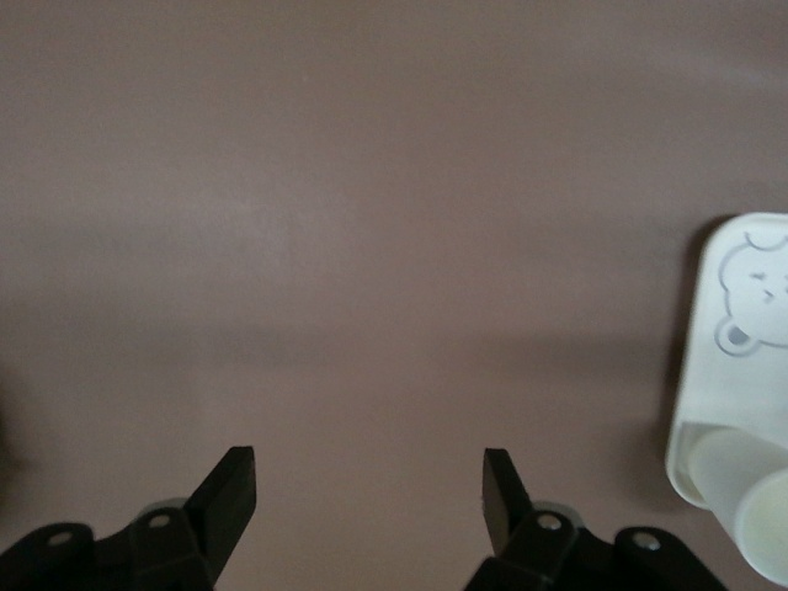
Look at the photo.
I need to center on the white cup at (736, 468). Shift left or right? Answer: That's right.
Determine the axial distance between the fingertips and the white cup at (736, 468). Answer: Looks like 5.3 inches.
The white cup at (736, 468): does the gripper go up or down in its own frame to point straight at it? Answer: Go down.
